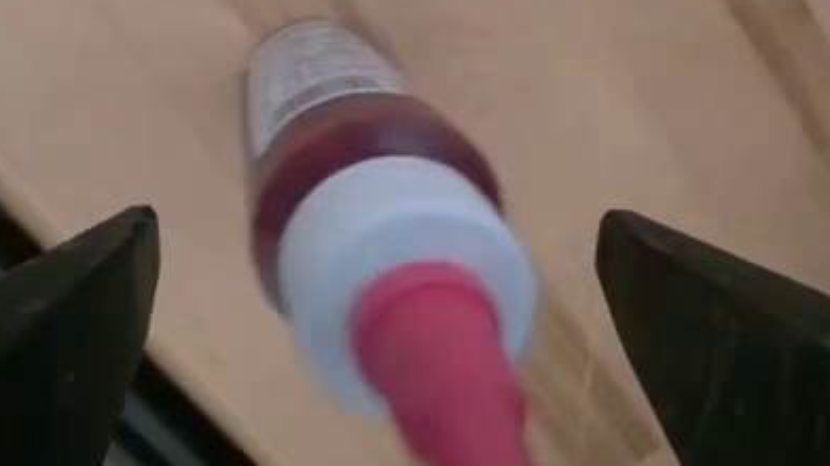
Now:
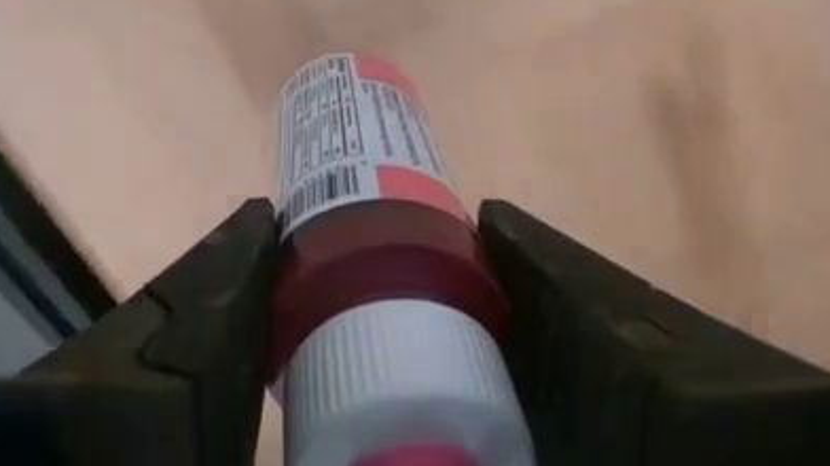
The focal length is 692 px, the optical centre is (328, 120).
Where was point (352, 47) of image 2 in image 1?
[389, 5]
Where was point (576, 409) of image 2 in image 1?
on the gripper
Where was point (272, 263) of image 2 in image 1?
on the gripper
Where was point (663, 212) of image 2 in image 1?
[773, 132]
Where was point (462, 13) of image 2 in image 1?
out of view
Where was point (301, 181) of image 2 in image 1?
moved
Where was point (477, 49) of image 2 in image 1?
out of view
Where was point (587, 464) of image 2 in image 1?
on the gripper
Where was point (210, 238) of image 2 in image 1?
on the gripper
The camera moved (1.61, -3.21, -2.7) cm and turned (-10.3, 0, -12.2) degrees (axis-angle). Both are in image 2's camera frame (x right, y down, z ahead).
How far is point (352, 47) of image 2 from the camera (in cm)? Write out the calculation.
Match in image 1: (389, 5)
Lens distortion: small
Corrected for the turn = (389, 5) rotated by (10.3, 0, 12.2) degrees = (429, -111)
Disparity in y = -111 − 47 = -158 px
Pixels from centre = -111 − 120 = -231 px
Depth = (focal length × move down − pixels from centre × move ahead) ÷ disparity = (692 × (-3.21) − (-231) × (-2.7)) ÷ (-158) = (-2221.32 − 623.7) ÷ (-158) = -2845.02 ÷ (-158) = 18.0 cm
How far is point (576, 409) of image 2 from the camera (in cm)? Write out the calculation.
Match in image 1: it moves with the camera, so can't triangulate
Estimated depth ≈ 7.8 cm
